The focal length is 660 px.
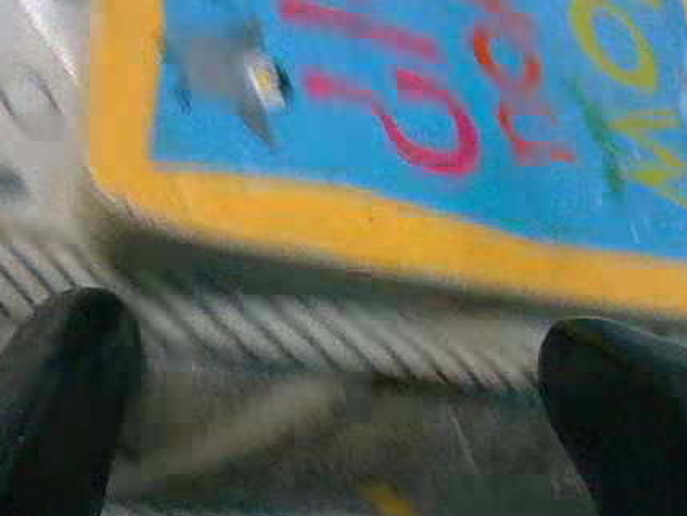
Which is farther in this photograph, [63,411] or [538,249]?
[538,249]

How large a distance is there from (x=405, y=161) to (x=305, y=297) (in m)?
0.03

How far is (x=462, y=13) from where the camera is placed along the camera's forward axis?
131 mm

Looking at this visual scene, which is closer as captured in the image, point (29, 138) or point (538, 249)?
point (29, 138)

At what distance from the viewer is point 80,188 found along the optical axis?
0.279 ft

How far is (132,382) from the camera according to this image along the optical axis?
9.1 cm

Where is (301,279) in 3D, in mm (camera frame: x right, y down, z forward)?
(-6, 3, 96)

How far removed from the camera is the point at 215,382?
0.10 meters

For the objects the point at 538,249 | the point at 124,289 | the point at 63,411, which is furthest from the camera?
the point at 538,249

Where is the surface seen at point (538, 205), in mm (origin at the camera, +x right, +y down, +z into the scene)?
(35, -9, 120)

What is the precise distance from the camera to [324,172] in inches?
3.86

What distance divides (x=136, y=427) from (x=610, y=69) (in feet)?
0.41

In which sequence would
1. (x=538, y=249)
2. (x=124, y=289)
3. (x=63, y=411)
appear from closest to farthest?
(x=63, y=411) < (x=124, y=289) < (x=538, y=249)

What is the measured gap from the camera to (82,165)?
8.4 centimetres

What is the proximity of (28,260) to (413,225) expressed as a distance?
5.6cm

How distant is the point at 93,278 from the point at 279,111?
0.04 metres

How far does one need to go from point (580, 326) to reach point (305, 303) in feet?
0.13

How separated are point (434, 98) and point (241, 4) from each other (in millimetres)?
37

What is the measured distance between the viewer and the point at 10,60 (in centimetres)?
9.1

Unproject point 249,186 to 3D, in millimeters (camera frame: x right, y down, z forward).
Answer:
(-13, -10, 91)

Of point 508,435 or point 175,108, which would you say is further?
point 508,435

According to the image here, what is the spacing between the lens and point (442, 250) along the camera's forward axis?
0.10 m

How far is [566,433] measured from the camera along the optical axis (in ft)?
0.31
